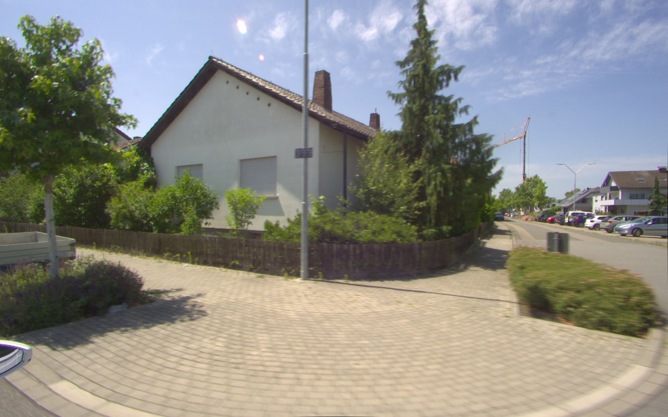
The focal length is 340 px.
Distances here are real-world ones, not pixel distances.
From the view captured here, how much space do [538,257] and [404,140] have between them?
490cm

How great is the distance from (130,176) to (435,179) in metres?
12.9

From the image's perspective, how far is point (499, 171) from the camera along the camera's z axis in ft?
37.7

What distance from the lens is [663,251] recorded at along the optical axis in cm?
1463

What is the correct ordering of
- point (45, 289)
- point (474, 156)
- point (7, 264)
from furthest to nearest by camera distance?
point (474, 156) → point (7, 264) → point (45, 289)

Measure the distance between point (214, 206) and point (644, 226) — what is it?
28.1m

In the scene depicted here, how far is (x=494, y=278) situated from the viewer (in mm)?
7807

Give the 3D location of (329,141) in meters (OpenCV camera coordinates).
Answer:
(-0.14, -2.25, 10.95)

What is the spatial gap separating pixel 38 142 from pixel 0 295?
214 cm

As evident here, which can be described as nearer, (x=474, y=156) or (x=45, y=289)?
(x=45, y=289)

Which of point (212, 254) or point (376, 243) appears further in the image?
point (212, 254)

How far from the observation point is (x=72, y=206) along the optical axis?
48.2 feet

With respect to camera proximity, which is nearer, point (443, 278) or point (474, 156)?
point (443, 278)

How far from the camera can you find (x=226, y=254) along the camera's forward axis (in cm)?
847

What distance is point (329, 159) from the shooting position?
10971 millimetres

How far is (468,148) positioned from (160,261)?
10.1 m

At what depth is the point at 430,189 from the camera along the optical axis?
32.0 ft

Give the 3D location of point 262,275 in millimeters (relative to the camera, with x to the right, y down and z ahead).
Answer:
(-1590, 1290, 7521)

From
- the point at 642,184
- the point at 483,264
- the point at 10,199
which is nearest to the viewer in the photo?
the point at 483,264

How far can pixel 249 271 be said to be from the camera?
8098 millimetres

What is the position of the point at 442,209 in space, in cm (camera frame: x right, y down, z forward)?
(330, -15, 1043)

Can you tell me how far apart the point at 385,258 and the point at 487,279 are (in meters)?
2.41

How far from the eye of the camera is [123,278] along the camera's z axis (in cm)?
555
